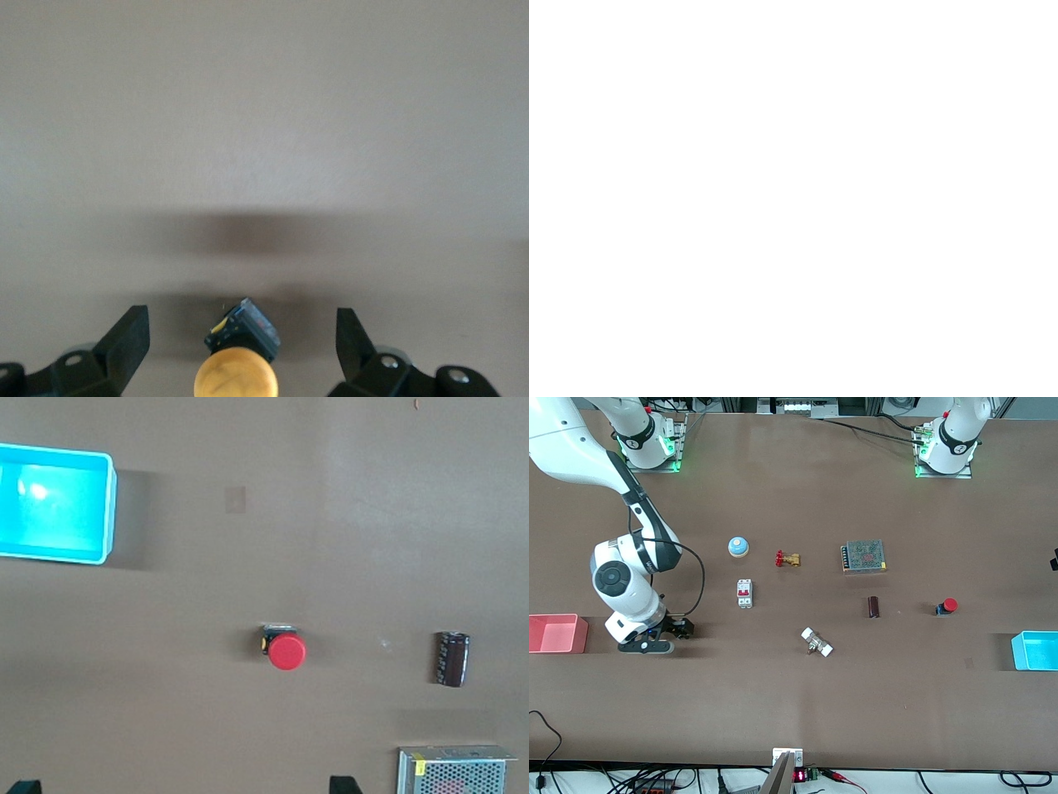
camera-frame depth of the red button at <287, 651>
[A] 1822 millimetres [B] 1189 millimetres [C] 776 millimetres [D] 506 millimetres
[D]
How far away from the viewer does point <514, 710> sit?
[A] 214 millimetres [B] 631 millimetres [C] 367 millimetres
[B]
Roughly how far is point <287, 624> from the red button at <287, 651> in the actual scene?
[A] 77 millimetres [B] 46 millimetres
[A]
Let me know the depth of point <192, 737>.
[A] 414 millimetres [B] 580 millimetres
[B]
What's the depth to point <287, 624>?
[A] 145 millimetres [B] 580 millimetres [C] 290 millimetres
[B]
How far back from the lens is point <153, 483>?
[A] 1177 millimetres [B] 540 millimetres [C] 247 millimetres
[B]
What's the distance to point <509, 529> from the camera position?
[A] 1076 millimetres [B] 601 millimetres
[B]
